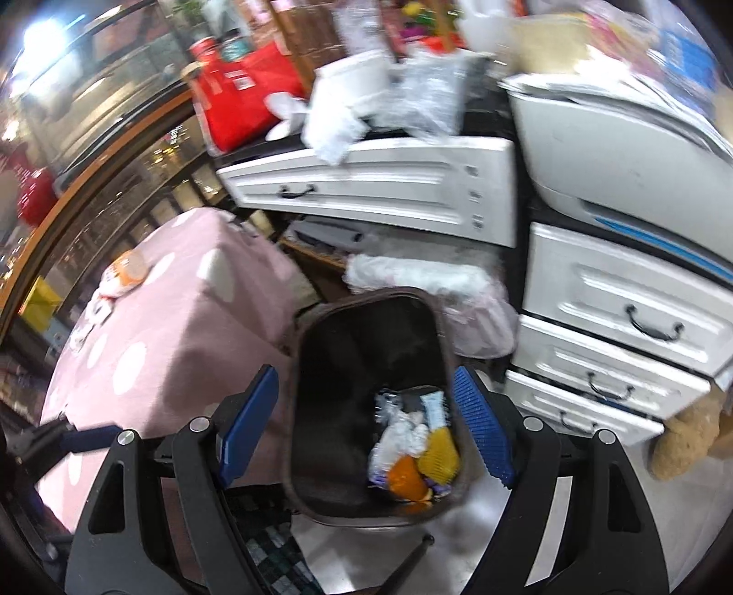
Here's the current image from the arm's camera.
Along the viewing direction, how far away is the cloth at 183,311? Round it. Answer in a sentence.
The cloth at 183,311 is at a depth of 24 cm.
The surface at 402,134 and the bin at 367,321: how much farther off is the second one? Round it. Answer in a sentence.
Relative to the surface at 402,134, the bin at 367,321 is further back by 11 cm.
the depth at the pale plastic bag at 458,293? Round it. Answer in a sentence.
Relative to the camera, the pale plastic bag at 458,293 sits at a depth of 44 cm.
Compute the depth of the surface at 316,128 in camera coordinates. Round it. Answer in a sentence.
From the look of it, the surface at 316,128 is 36 cm from the camera.
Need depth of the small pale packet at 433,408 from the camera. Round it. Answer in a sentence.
The depth at the small pale packet at 433,408 is 50 cm.
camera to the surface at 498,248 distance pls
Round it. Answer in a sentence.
The depth of the surface at 498,248 is 44 cm.
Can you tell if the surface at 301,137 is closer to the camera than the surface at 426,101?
No.
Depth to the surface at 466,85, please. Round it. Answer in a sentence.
The depth at the surface at 466,85 is 21 cm.
